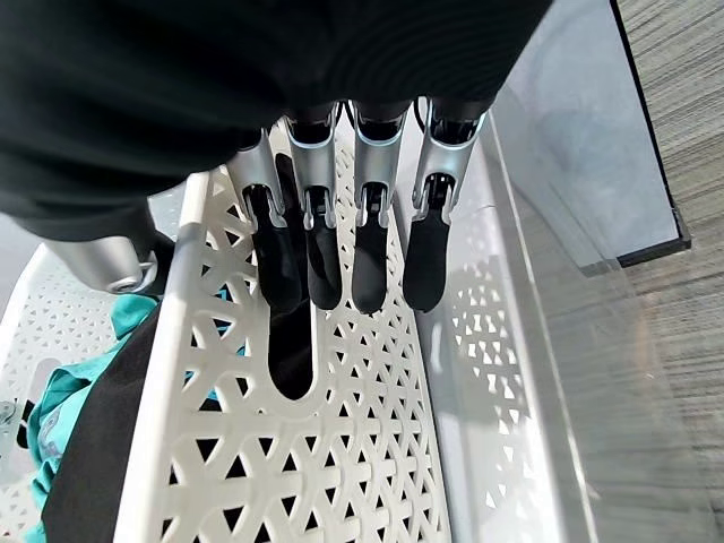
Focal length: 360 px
Give the depth of the spot at column 317, row 424 relative to the camera. 12.8 centimeters
What's the as-the-crow-flies distance from the spot at column 131, row 270 to the spot at column 451, row 425? 17.8 centimeters
What's the depth of the spot at column 450, row 308 in this frame? 22.3 centimeters
